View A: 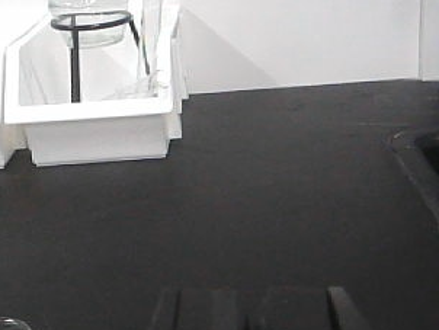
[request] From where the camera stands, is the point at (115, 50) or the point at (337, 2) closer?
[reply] the point at (115, 50)
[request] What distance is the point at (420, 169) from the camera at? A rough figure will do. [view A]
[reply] 63 centimeters
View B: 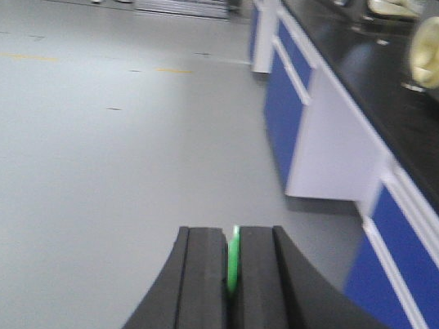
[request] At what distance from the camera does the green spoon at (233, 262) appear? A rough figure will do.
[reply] 11 centimeters
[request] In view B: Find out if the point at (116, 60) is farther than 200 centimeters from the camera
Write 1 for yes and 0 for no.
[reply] 1
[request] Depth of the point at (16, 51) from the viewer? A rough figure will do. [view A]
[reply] 69 centimeters
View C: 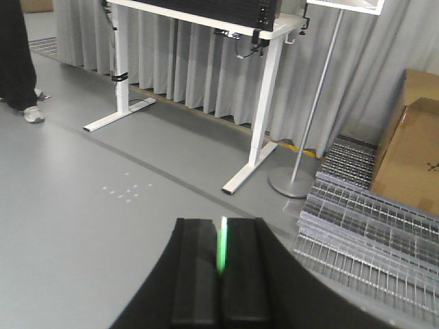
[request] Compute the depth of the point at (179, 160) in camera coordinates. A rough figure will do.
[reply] 202 centimeters
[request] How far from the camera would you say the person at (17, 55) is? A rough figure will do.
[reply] 205 centimeters
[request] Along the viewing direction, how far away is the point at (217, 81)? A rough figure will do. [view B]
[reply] 285 centimeters
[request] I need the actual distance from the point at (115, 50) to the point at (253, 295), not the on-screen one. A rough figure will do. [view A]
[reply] 35 centimeters
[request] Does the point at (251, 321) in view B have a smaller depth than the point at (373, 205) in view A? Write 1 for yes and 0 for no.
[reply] 1
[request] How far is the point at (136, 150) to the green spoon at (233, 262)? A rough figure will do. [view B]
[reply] 196 centimeters
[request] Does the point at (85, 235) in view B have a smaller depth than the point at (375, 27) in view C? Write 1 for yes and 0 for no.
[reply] 1
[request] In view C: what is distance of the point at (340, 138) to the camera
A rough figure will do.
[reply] 213 centimeters
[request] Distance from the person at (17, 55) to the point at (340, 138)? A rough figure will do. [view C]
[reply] 204 centimeters
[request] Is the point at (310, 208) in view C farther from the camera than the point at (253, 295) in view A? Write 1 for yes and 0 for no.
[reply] 1
